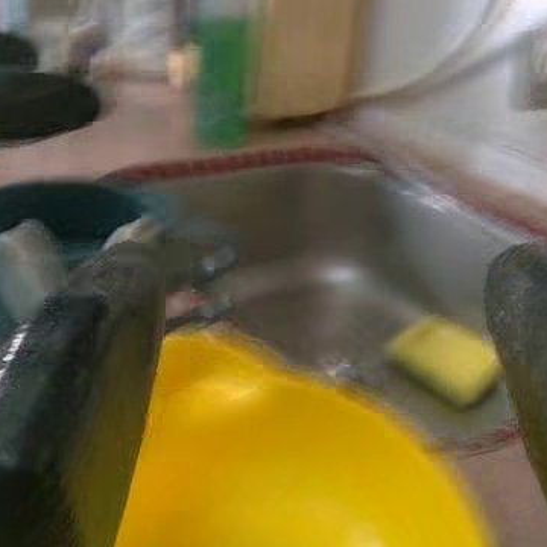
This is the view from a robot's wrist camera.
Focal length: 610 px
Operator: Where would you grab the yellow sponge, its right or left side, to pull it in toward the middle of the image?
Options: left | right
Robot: left
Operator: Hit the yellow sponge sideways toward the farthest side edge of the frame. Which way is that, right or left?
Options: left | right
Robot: left
